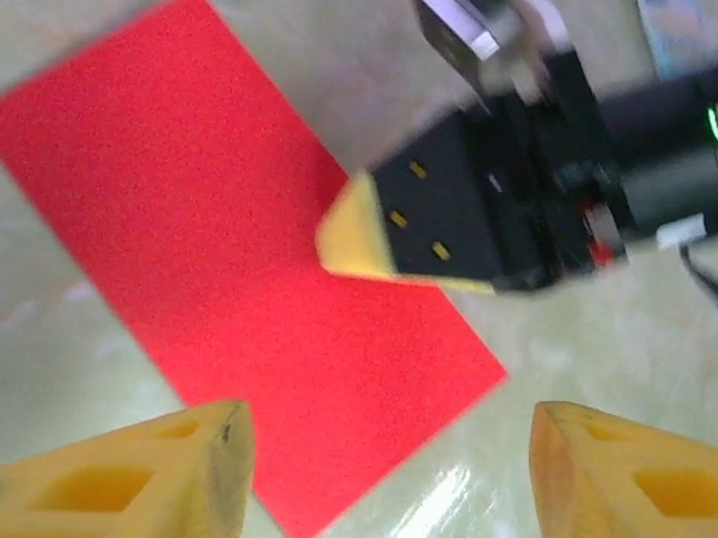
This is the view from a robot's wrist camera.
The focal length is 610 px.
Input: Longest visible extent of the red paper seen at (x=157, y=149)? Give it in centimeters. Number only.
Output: 21.2
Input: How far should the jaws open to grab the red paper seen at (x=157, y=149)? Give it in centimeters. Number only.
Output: 11.2
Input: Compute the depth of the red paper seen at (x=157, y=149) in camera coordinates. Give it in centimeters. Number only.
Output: 24.8
